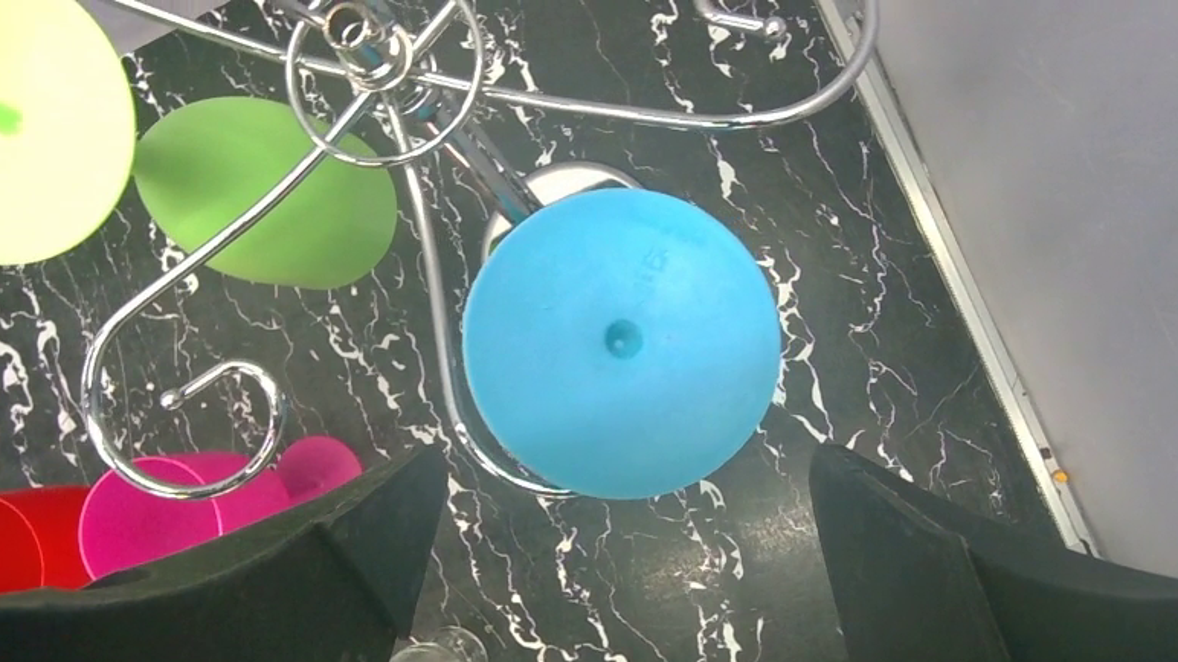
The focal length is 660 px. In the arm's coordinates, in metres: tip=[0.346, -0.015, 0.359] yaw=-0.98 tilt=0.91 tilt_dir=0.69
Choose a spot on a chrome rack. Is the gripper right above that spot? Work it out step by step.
Chrome rack: pixel (406, 95)
Going straight down, the gripper lands at: (628, 455)
Gap right in the picture ≈ -0.063 m
Gap up in the picture ≈ 0.096 m
Picture right, in the arm's axes = (cos(yaw), sin(yaw)) = (cos(-0.98), sin(-0.98)) = (0.557, -0.830)
Picture up, in the arm's axes = (-sin(yaw), cos(yaw)) = (0.830, 0.557)
Move = gap right × picture right + gap up × picture up = -0.063 × (0.557, -0.830) + 0.096 × (0.830, 0.557) = (0.045, 0.106) m
Target = tip + move = (0.346, -0.015) + (0.045, 0.106) = (0.391, 0.091) m
Distance to move = √(0.045² + 0.106²) = 0.115 m
Lined up (within 0.02 m)? 0.115 ≥ 0.02, so no
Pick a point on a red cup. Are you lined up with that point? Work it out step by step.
Red cup: pixel (32, 514)
Going straight down, the gripper lands at: (628, 455)
Gap right in the picture ≈ -0.354 m
Gap up in the picture ≈ -0.052 m
Picture right, in the arm's axes = (cos(yaw), sin(yaw)) = (cos(-0.98), sin(-0.98)) = (0.557, -0.830)
Picture up, in the arm's axes = (-sin(yaw), cos(yaw)) = (0.830, 0.557)
Move = gap right × picture right + gap up × picture up = -0.354 × (0.557, -0.830) + (-0.052) × (0.830, 0.557) = (-0.240, 0.265) m
Target = tip + move = (0.346, -0.015) + (-0.240, 0.265) = (0.106, 0.250) m
Distance to move = √((-0.240)² + 0.265²) = 0.358 m
Lined up (within 0.02 m)? 0.358 ≥ 0.02, so no
